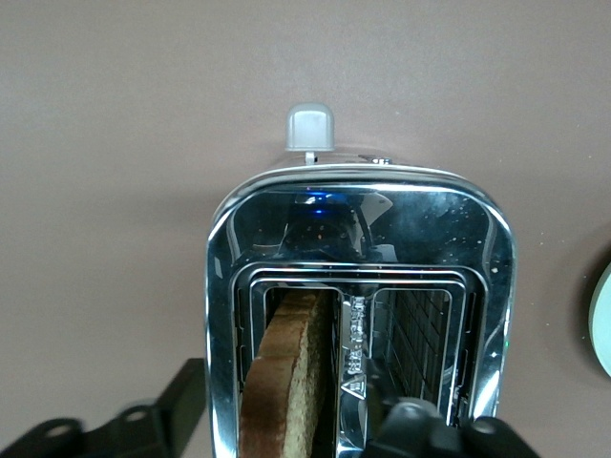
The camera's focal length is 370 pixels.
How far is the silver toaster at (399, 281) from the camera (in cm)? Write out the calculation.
Actual size ~ 14.5 cm
Edge pixels: (205, 281), (514, 281)
Apparent size = 514 - 205 = 309 px
Distance = focal length * actual size / apparent size = 370 * 14.5 / 309 = 17.4 cm
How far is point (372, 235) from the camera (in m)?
0.166
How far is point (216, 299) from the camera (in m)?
0.177
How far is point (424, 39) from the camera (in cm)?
31.4
